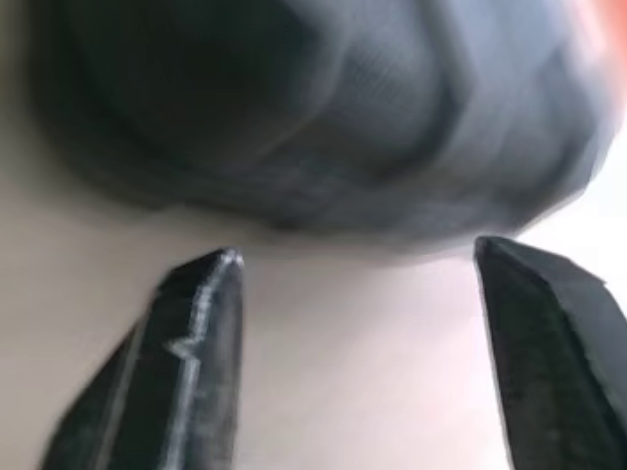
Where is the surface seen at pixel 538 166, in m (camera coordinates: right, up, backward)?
(0.055, 0.017, -0.172)

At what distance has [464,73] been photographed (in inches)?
5.57

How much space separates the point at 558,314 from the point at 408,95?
70 millimetres

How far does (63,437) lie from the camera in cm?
6.4

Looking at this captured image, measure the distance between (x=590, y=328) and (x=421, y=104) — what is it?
7.5 centimetres

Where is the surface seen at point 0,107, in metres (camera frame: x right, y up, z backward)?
(-0.057, 0.023, -0.126)

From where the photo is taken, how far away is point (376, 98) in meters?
0.13

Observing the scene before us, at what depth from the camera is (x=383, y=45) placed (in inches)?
4.81

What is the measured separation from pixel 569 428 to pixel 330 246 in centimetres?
9.9

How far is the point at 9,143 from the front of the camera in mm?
124

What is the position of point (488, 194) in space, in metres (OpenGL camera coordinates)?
(0.042, 0.010, -0.169)

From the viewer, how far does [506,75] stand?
0.15 metres

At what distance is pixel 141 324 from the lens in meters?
0.07

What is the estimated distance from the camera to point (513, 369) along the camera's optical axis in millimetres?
83

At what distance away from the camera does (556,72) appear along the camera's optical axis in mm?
171

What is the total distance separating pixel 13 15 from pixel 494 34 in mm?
100
